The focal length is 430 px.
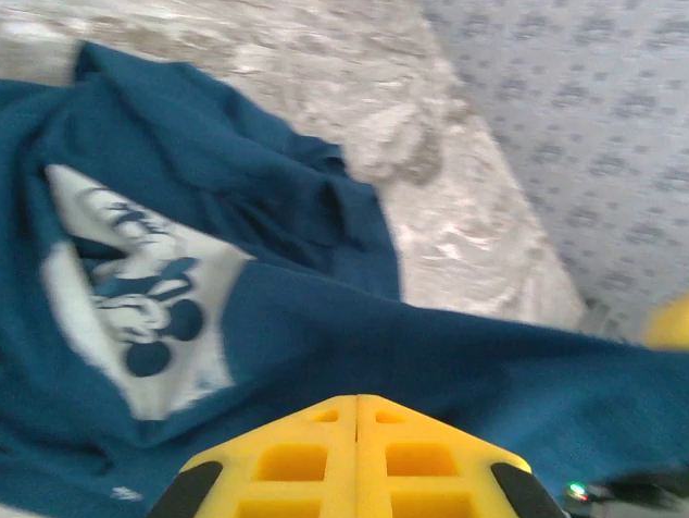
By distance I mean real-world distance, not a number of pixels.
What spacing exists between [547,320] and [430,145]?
281mm

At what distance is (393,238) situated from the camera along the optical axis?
17.50 inches

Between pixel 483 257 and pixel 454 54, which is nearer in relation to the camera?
pixel 483 257

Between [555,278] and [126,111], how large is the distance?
1.904 ft

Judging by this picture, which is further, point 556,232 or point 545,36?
point 556,232

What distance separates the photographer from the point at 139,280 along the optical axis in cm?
24.7

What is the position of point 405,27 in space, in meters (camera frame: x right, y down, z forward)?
(0.087, -0.325, 0.596)

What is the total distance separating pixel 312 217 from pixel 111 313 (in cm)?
16.5

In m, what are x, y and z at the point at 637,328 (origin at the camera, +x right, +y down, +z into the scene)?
(0.467, 0.110, 0.666)

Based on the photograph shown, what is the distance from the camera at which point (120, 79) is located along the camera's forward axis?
0.264 m

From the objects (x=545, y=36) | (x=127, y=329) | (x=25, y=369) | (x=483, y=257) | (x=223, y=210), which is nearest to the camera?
(x=25, y=369)

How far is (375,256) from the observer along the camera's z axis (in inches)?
15.88

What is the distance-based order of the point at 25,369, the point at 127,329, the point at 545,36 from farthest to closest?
the point at 545,36
the point at 127,329
the point at 25,369

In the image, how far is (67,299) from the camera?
22.3cm

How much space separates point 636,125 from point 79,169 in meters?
0.653

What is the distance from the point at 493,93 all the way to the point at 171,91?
553mm

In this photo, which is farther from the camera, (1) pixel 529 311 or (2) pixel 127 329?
(1) pixel 529 311

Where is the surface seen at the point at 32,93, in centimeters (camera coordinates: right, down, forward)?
(-18.3, -9.7, 24.9)

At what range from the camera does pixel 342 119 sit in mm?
458

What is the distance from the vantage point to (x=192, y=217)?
293 mm

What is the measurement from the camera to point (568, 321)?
0.600m

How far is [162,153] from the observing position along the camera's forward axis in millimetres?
274

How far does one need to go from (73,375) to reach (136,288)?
2.16 inches
